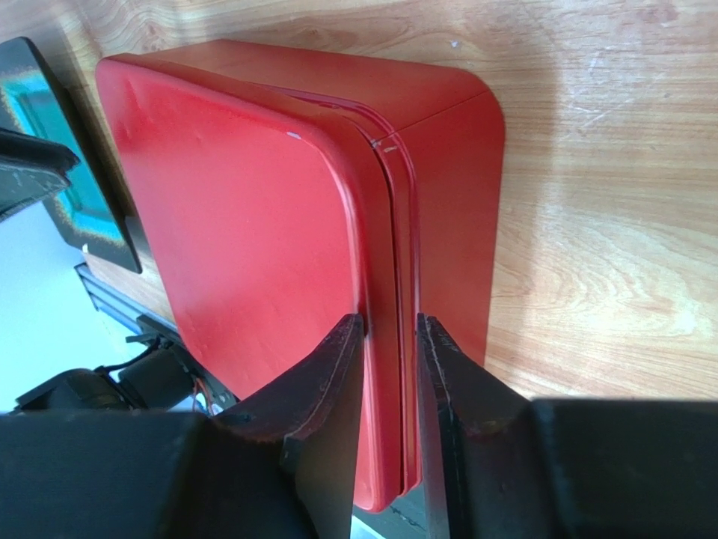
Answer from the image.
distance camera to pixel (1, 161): 9.7 inches.
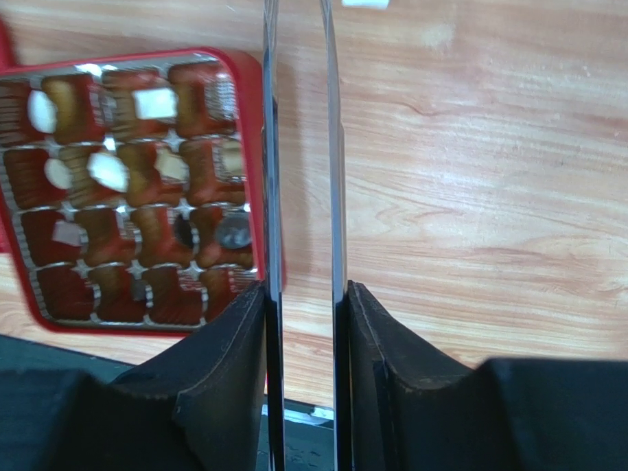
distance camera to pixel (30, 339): 16.0 inches.
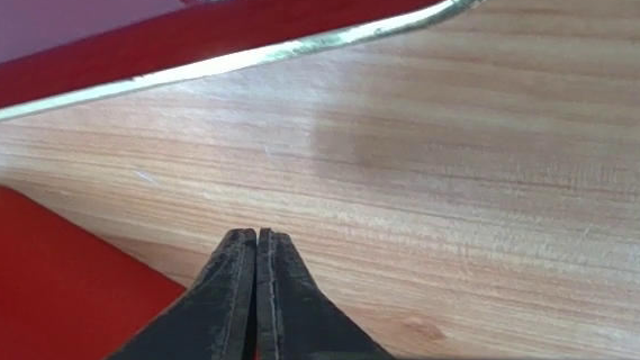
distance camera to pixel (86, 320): 7.9 inches.
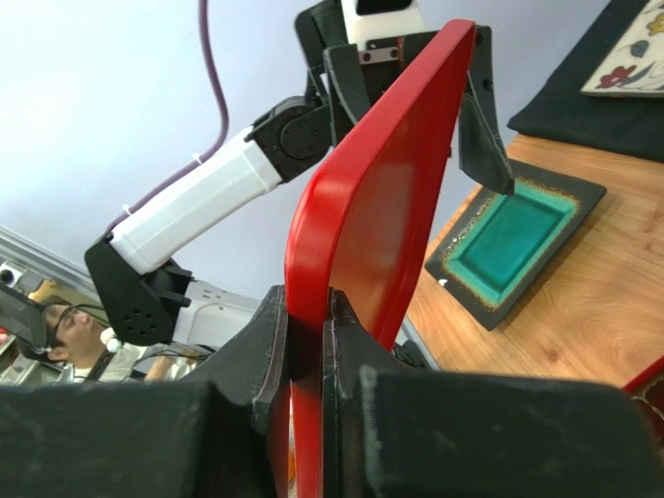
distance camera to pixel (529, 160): 26.9 inches.
